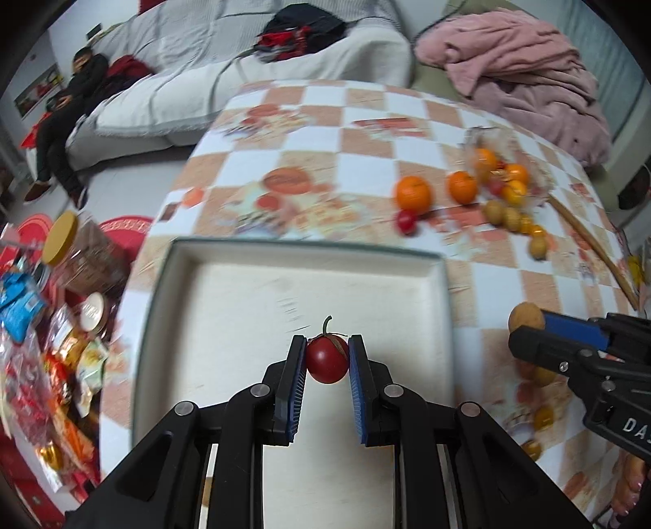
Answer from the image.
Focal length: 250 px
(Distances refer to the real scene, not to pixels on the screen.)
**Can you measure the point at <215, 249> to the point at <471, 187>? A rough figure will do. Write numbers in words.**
two hundred forty-nine millimetres

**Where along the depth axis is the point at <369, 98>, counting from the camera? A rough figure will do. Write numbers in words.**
three hundred twenty-four millimetres

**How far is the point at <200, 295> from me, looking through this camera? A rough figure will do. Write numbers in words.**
one hundred eighty-six millimetres

